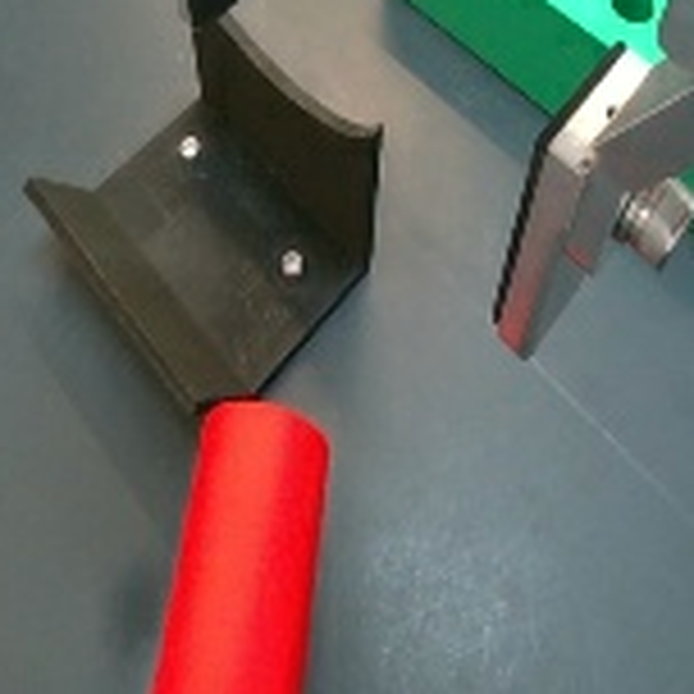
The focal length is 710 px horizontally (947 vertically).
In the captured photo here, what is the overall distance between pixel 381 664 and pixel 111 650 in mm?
103

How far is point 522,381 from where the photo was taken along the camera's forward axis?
327 millimetres

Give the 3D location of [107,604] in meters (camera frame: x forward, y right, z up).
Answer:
(0.283, -0.094, -0.076)

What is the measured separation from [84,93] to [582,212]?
33.6 cm

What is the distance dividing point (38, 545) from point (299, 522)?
0.115 metres

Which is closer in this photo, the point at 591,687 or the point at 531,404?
the point at 591,687

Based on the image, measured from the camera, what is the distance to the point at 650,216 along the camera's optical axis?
0.380ft

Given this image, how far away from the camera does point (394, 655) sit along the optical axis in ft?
0.920

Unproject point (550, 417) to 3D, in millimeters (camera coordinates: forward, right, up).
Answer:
(320, 90, -23)

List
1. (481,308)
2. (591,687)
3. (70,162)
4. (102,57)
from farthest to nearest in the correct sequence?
(102,57), (70,162), (481,308), (591,687)

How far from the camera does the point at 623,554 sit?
0.298 metres

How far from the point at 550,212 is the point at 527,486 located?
0.667 feet

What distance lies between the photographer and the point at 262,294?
331 mm

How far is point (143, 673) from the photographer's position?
27.5 cm

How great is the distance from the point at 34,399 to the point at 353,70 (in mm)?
213

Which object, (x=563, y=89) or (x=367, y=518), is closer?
(x=367, y=518)

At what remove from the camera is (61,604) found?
283 mm

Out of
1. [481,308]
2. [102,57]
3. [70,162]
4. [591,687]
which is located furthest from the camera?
[102,57]

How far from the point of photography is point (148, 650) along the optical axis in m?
0.278

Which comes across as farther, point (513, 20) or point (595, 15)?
point (513, 20)

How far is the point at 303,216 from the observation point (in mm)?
348

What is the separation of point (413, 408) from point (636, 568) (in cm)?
10.2

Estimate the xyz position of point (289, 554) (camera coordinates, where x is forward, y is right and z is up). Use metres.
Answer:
(0.248, -0.020, -0.053)
